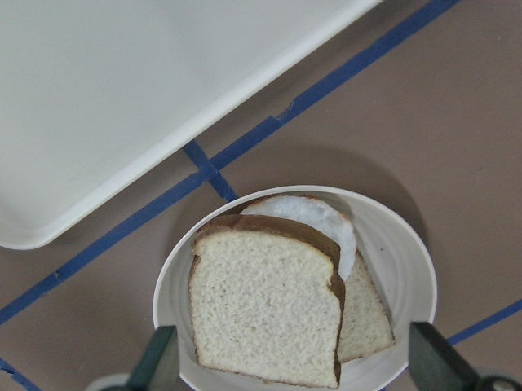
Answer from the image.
Question: How far are the fingers' ends from the bread at column 267, row 287 (inches)?
Answer: about 2.9in

Question: How far are the fingers' ends from the plate at column 395, row 254 (inches)?
Answer: about 5.5in

